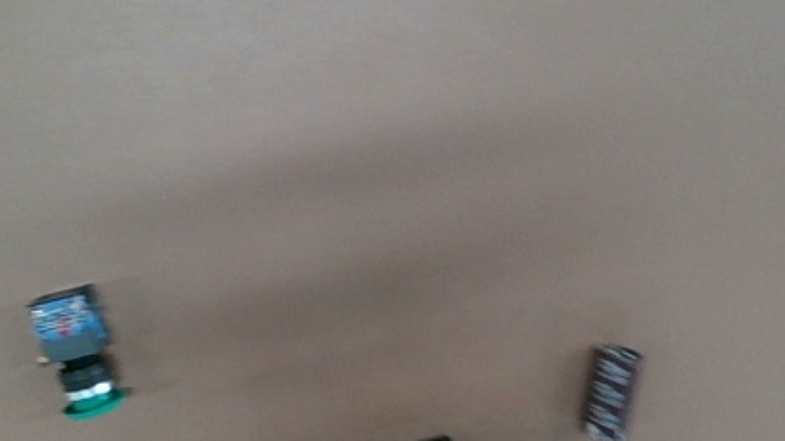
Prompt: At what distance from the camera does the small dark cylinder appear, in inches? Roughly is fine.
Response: 20

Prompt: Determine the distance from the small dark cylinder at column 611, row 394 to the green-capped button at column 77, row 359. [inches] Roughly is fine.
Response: 14

